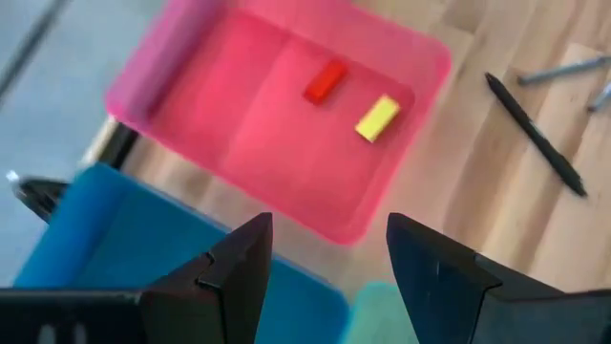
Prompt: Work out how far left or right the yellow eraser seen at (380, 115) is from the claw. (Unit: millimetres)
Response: 62 millimetres to the right

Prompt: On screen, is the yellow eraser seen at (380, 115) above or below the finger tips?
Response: above

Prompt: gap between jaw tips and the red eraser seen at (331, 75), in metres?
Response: 0.24 metres

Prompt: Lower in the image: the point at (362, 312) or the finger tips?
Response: the point at (362, 312)

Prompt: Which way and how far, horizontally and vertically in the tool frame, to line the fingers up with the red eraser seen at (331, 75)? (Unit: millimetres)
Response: 14 millimetres to the right, then 43 millimetres up

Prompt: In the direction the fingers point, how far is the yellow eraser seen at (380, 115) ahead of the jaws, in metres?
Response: 0.22 metres

